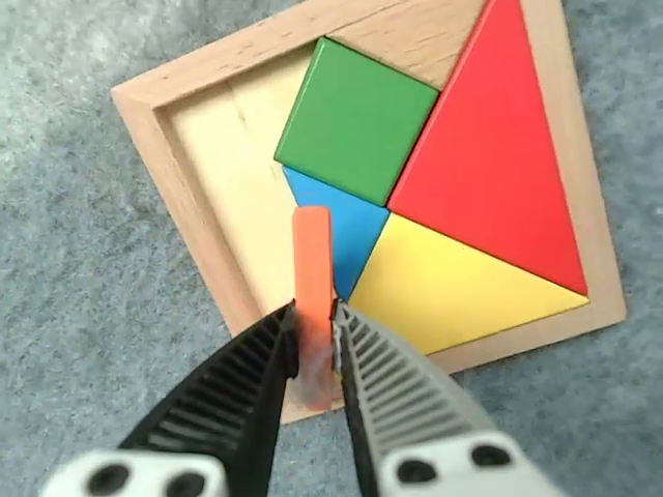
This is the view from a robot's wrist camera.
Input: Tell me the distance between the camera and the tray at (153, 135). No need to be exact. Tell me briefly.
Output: 5 inches, roughly.
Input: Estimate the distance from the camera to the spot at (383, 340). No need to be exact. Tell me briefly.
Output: I'd say 4 inches.
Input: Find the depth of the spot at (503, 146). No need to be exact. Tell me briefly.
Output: Depth: 5 inches.
